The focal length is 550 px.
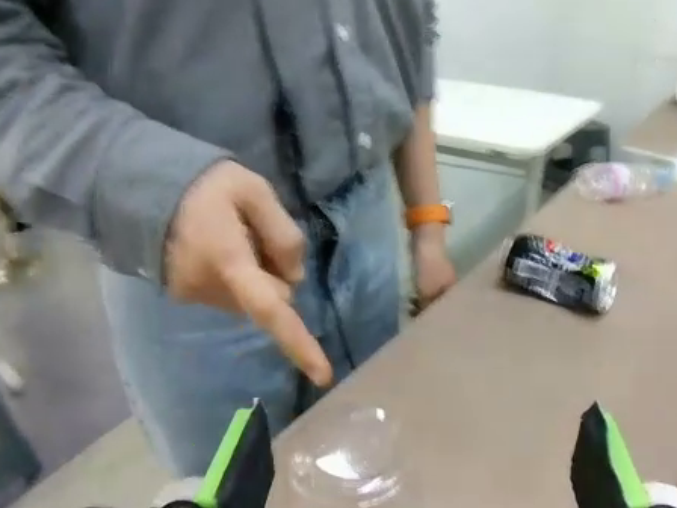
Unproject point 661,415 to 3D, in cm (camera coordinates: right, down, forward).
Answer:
(24.8, 12.3, 35.9)

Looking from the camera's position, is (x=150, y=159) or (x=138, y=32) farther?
(x=138, y=32)

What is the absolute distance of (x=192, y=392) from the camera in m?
0.544

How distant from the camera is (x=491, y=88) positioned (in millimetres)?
1558

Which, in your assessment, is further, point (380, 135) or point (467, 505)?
point (380, 135)

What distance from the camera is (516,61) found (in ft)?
9.587

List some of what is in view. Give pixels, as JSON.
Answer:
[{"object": "clear cup", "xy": [346, 460]}]

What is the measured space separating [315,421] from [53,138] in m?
0.274

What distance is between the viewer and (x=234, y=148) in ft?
1.442

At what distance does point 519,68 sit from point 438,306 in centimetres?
285.9

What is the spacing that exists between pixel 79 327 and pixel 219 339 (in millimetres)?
1658

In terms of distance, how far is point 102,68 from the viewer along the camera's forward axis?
38.4cm

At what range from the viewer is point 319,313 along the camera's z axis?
569 millimetres

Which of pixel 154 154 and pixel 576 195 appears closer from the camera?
pixel 154 154

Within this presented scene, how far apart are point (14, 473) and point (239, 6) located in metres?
1.440

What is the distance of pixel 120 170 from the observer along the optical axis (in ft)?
1.102

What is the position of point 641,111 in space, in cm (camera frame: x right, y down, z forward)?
(184.3, -91.3, 295.1)

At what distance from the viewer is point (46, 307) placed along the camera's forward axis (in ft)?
6.805
